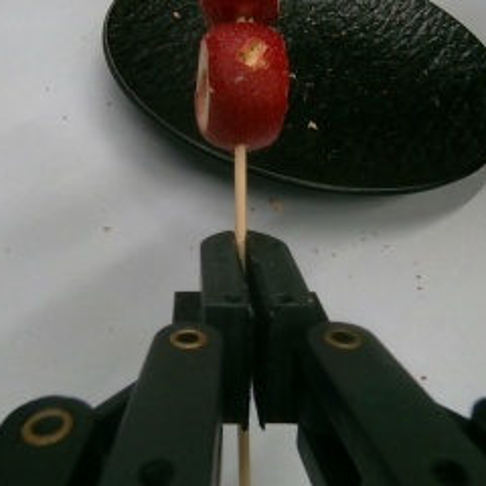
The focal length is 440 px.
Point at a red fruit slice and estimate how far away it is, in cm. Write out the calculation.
Location: (244, 67)
Edges: (197, 86), (288, 86)
Size in the image = 288 − 197 = 91 px
True size ≈ 2.0 cm
Depth = focal length × true size / size in the image = 440 × 2.0 / 91 = 9.7 cm
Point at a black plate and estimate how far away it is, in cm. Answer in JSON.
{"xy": [401, 114], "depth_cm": 21.9}
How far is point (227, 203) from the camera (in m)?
0.188
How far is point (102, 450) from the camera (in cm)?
6.1
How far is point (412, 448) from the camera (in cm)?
4.9
